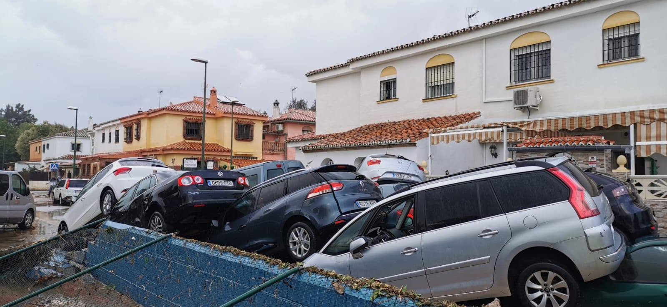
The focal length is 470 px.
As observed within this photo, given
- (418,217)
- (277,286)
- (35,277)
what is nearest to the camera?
(277,286)

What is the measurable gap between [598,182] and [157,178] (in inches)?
349

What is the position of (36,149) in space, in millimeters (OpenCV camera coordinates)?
(-40311, -481, 63500)

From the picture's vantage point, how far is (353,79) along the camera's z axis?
920 inches

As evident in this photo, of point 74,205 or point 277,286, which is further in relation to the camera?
point 74,205

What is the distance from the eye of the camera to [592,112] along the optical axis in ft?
47.7

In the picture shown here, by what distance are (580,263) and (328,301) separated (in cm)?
246

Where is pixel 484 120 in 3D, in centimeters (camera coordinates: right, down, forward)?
(552, -119, 1708)

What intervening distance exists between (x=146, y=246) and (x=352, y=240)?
2398 mm

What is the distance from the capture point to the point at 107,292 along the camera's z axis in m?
5.63

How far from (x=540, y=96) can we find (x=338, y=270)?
12.8 meters

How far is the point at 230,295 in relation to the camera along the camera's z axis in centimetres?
430

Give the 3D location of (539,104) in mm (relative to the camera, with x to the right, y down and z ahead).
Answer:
(6887, -1640, 15664)

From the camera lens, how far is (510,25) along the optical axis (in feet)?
53.6

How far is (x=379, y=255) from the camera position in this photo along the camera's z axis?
202 inches

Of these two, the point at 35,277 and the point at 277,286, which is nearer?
the point at 277,286

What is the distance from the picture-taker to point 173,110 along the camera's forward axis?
116 ft

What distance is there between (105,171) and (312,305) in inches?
479

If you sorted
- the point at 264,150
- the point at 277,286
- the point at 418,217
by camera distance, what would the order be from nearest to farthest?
the point at 277,286, the point at 418,217, the point at 264,150

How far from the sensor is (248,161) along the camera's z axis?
3756cm

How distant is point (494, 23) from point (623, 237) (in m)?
13.1

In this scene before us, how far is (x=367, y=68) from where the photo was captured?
21984 millimetres

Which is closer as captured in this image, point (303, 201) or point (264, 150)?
point (303, 201)
